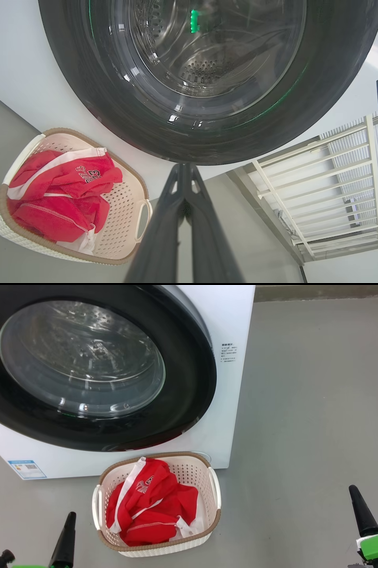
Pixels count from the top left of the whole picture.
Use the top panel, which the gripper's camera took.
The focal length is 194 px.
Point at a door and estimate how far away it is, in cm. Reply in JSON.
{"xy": [121, 98], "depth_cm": 35.4}
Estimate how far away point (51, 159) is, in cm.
39.1
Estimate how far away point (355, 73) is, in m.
0.273
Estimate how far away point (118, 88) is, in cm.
34.5
